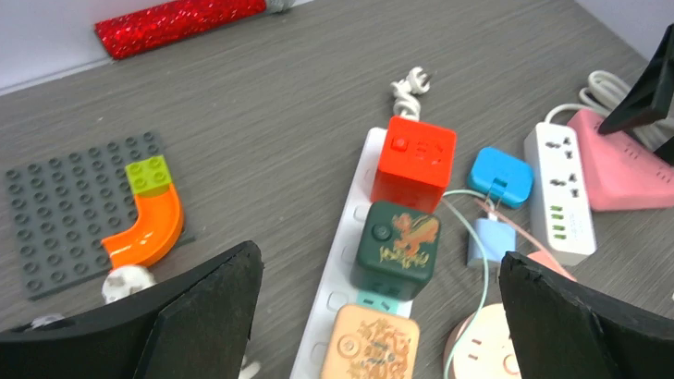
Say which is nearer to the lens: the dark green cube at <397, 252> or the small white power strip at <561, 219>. The dark green cube.
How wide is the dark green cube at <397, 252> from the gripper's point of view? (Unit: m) Approx. 0.056 metres.
